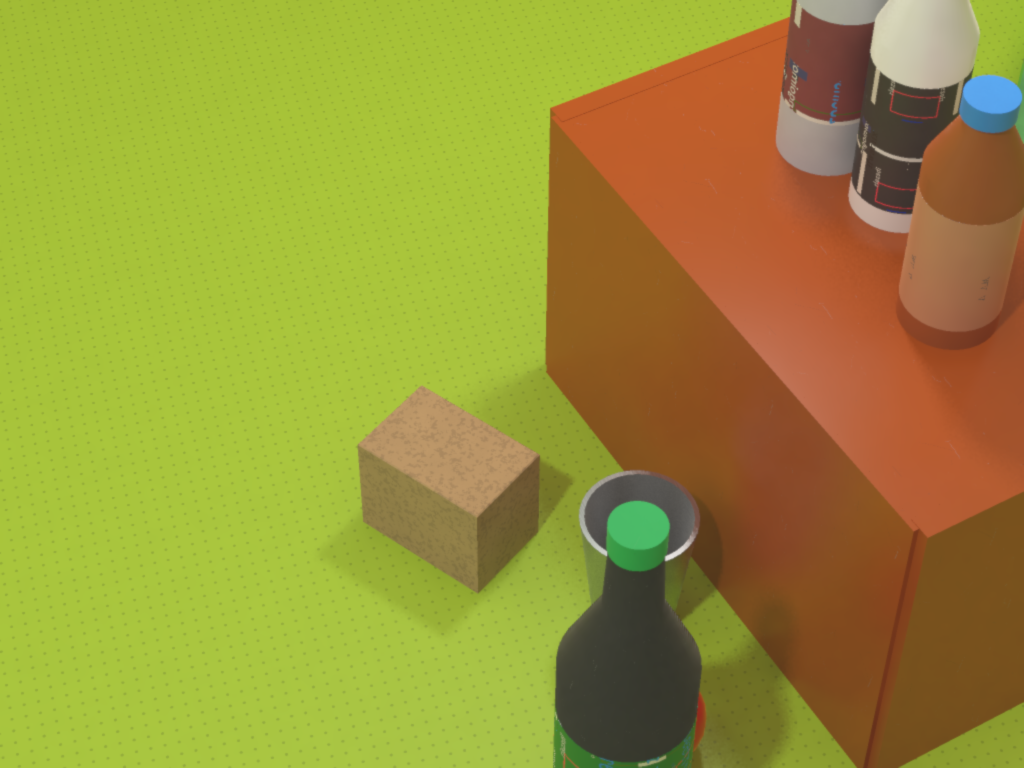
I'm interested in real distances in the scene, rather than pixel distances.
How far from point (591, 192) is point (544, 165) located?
329 millimetres

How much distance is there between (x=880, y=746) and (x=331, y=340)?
0.495m

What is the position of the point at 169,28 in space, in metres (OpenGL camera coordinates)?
(-0.273, 0.284, -1.824)

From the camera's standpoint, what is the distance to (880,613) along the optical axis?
1.259m

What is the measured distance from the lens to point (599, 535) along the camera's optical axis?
1.408 metres

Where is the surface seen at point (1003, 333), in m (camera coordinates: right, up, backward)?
(0.276, 0.028, -1.283)

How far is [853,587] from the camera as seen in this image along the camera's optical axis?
127.7 cm

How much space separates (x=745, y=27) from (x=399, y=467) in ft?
1.931

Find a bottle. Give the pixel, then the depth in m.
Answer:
(628, 660), 1.149 m

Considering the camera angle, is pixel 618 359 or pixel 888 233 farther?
pixel 618 359

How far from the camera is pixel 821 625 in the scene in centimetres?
133.3

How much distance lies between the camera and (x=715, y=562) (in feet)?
4.720

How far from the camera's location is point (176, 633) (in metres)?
1.430

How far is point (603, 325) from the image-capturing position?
145.5cm

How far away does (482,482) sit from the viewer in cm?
141.0

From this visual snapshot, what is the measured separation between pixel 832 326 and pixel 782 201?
0.104 metres

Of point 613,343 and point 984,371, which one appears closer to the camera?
point 984,371

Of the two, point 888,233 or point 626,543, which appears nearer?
point 626,543
